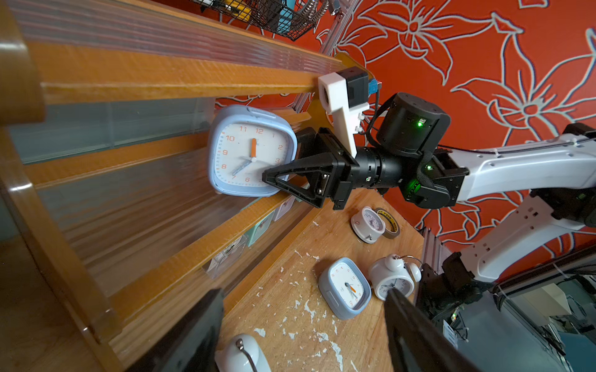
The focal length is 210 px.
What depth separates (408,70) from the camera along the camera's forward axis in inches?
28.49

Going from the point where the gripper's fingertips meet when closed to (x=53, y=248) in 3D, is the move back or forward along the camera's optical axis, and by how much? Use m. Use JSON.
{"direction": "forward", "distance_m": 0.034}

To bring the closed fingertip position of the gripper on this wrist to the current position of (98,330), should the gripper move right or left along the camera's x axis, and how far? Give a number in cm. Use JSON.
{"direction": "left", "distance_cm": 11.7}

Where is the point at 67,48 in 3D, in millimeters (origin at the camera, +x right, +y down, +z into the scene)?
(-102, -53, 90)

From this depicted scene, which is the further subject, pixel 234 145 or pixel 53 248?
pixel 234 145

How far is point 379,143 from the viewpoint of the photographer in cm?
27.6

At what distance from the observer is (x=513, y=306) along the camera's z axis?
2.446 ft

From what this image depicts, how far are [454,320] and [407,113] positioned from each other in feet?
1.878

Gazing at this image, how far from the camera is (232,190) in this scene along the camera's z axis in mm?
245

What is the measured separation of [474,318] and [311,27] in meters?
0.835

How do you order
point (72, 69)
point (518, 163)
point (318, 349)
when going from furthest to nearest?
point (318, 349) > point (518, 163) > point (72, 69)

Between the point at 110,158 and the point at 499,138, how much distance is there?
90.2 cm

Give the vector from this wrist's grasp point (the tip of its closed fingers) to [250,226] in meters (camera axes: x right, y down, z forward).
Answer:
(-0.056, -0.002, 0.137)

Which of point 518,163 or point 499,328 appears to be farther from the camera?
point 499,328

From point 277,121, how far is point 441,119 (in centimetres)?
18.9

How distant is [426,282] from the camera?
571mm

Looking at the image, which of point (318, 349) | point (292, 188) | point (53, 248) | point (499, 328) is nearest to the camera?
point (53, 248)

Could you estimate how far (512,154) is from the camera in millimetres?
292

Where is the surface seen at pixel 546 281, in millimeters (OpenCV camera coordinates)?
(775, 302, 660)

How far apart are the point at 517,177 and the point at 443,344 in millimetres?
350

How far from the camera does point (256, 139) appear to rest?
23.2 cm

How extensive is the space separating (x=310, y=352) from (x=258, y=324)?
0.094 metres

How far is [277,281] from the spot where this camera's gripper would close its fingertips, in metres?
0.309

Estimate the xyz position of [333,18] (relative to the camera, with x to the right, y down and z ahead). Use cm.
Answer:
(12.2, -58.0, 80.2)

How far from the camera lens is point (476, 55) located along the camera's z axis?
24.13 inches

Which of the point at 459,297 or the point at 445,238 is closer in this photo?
the point at 459,297

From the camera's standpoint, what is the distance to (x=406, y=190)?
0.289 meters
